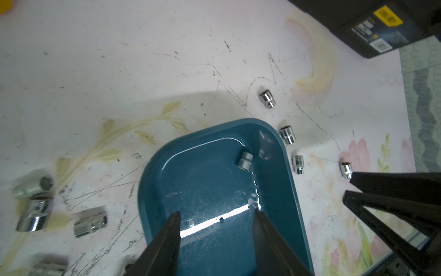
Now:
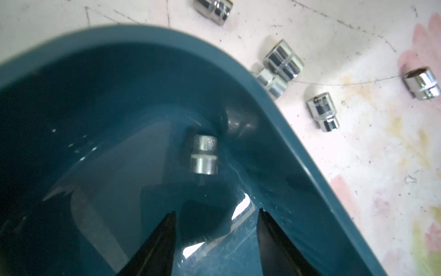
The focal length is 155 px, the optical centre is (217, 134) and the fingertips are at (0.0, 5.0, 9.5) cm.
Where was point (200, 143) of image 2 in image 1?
[246, 155]
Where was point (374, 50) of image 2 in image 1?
[329, 145]
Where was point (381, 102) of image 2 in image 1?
[326, 172]
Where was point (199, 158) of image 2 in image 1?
[244, 161]
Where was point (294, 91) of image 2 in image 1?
[288, 149]
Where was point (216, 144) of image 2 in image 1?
[252, 158]
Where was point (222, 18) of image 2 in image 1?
[269, 106]
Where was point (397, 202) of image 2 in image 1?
[321, 227]
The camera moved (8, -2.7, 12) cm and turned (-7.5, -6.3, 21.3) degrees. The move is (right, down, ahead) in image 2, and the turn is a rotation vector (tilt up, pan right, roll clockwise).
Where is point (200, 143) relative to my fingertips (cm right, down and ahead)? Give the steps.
In image 1: (246, 155)
Lens distortion: small
Corrected for the turn = (246, 155) rotated by (7.5, 6.3, -21.3) degrees = (266, 120)
Shift in x = 266 - 200 = 66 px
Pixels from centre = 266 - 217 = 49 px
Depth = (focal length * move right - pixels from centre * move ahead) / shift = (155 * 8 - 49 * 12) / 66 = (1240 - 588) / 66 = 652 / 66 = 9.9 cm
Right of the camera = (x - centre x) * depth / focal length = (200 - 217) * 9.9 / 155 = -1.1 cm
Down from the camera = (y - centre y) * depth / focal length = (143 - 134) * 9.9 / 155 = 0.6 cm
From the fingertips = (right, down, depth) - fingertips = (-1.1, 0.6, 9.9) - (0.0, 5.0, 9.5) = (-1.1, -4.4, 0.4) cm
Between the fingers? no
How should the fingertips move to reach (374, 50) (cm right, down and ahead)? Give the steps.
In image 1: (329, 145)
Lens distortion: small, but non-square pixels can throw off triangulation
Depth ≈ 16.0 cm
Right of the camera ≈ 16.3 cm
Down from the camera ≈ -8.1 cm
From the fingertips = (right, down, depth) - fingertips = (16.3, -8.1, 16.0) - (0.0, 5.0, 9.5) = (16.3, -13.1, 6.5) cm
Between the fingers? no
